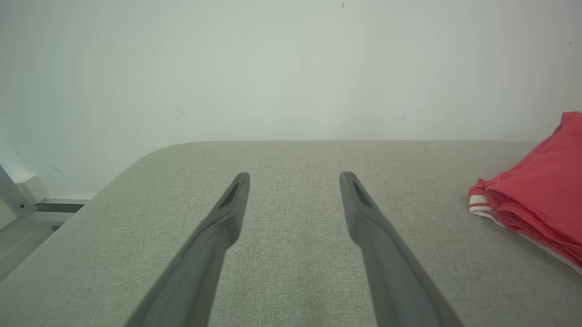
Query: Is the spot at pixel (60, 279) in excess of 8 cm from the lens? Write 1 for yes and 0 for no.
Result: 1
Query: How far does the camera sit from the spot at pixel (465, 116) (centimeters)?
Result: Somewhere near 57.3 cm.
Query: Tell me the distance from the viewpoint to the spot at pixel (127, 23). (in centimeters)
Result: 48.6 cm, roughly.
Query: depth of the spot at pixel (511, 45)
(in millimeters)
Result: The camera is 487 mm from the spot at pixel (511, 45).
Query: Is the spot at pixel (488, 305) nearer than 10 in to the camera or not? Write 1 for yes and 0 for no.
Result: 1
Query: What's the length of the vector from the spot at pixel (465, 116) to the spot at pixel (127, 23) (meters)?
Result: Straight line: 0.864 m.
